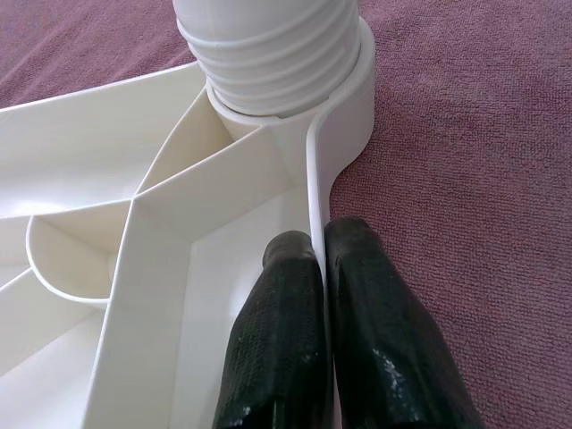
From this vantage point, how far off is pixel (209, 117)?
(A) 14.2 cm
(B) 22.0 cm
(A) 14.2 cm
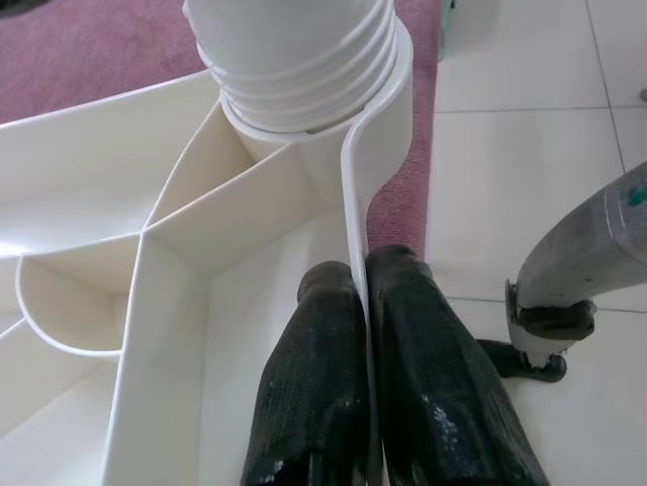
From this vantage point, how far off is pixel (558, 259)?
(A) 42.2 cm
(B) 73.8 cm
(A) 42.2 cm
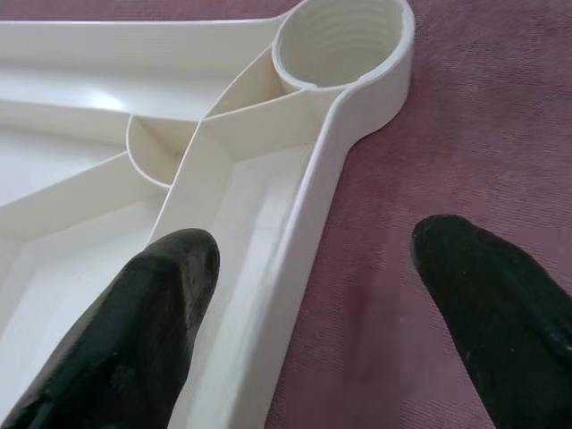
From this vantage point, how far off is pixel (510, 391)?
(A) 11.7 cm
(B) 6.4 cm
(B) 6.4 cm
